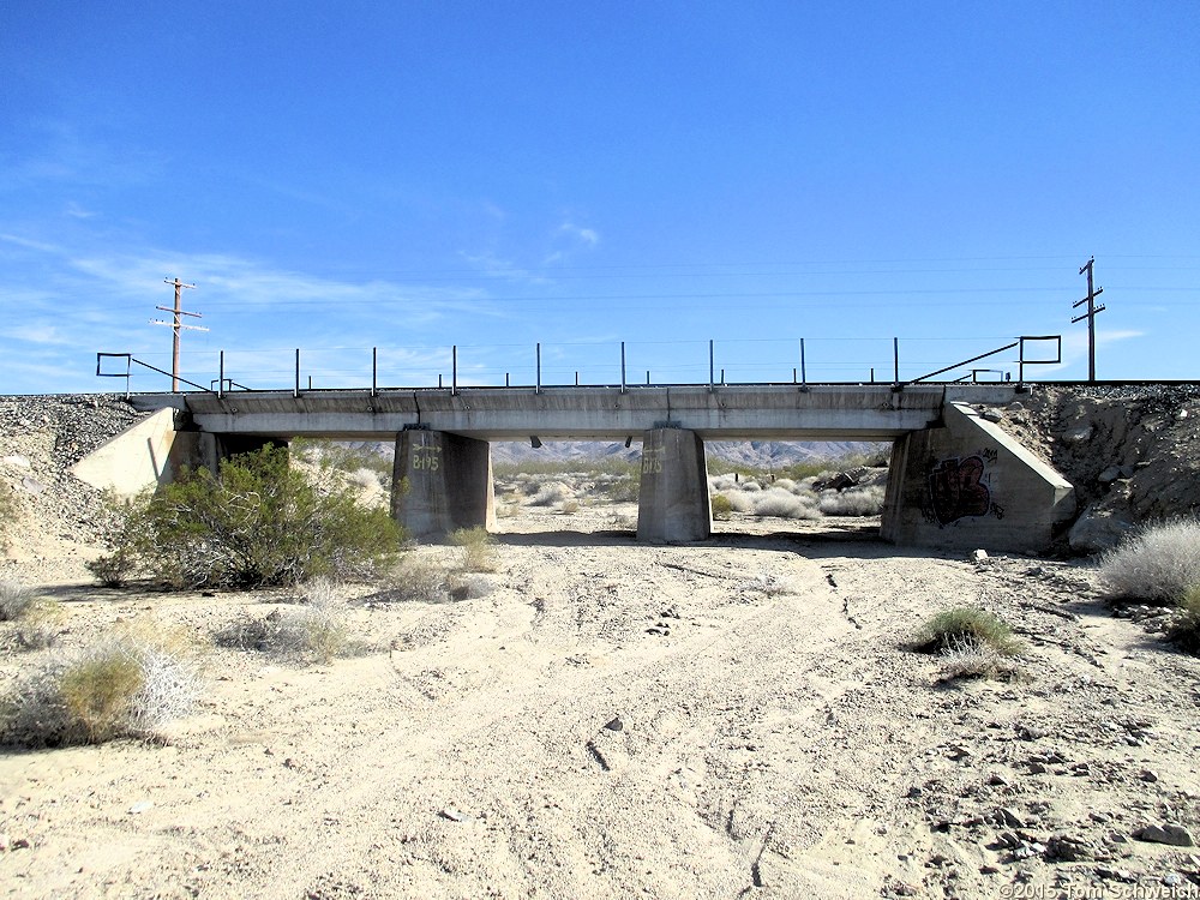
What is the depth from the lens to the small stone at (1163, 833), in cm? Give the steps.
Opposite edges: (1133, 833), (1194, 841)
True span parallel to the image plane: about 34.1 cm
Span in the image = sqrt((1194 - 1133)^2 + (841 - 833)^2) = 62 px
Focal length: about 830 px
Distance from the camera = focal length * true span / span in the image = 830 * 34.1 / 62 = 456.5 cm
